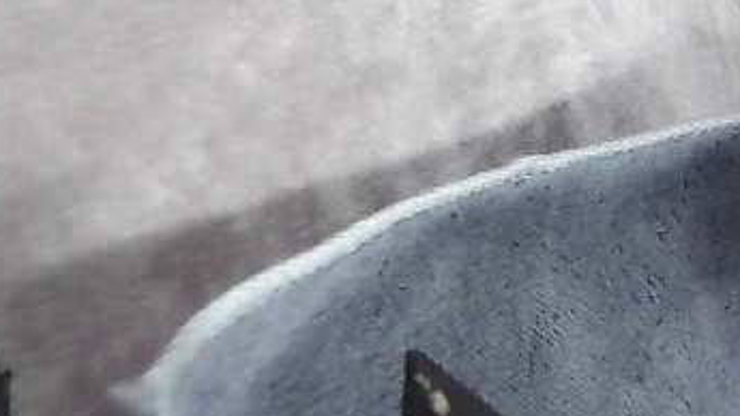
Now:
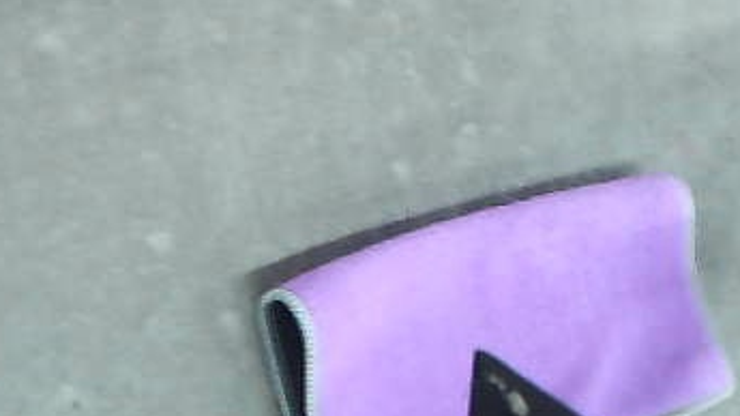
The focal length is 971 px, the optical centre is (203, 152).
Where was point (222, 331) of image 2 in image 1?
out of view
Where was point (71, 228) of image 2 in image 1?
out of view
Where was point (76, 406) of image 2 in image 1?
out of view
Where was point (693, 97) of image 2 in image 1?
out of view
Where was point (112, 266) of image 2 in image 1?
out of view
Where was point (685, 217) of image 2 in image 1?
out of view
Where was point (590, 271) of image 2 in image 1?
out of view
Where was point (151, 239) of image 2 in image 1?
out of view
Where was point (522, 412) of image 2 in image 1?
on the gripper
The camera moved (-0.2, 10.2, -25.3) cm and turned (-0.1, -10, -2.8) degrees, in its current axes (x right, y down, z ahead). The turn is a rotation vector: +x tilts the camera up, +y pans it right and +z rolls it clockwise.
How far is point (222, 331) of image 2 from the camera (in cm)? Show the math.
In image 1: out of view, so can't triangulate
Estimated depth ≈ 39.4 cm
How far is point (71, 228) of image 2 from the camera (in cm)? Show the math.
In image 1: out of view, so can't triangulate
Estimated depth ≈ 37.2 cm
